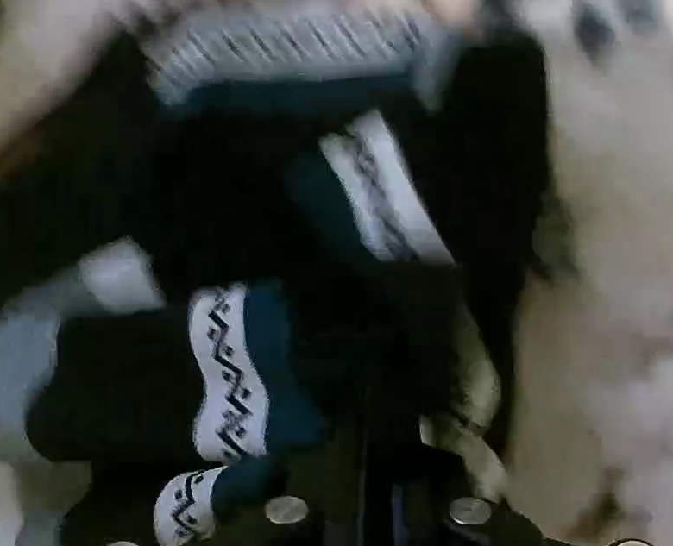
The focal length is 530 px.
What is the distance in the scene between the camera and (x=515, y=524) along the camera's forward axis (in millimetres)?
75

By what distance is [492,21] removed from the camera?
16.1 centimetres

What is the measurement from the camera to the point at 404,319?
0.406 feet

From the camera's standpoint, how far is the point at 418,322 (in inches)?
4.86

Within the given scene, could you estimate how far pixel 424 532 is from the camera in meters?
0.080

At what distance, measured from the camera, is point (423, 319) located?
4.87 inches

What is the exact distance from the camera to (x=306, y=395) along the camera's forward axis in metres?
0.120

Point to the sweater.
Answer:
(226, 373)
